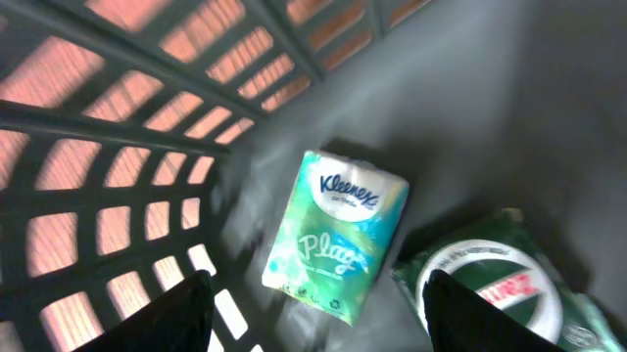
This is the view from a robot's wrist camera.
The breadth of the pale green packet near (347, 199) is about 0.053 m.
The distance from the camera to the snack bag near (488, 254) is 0.144 m.
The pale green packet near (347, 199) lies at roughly 0.153 m from the camera.
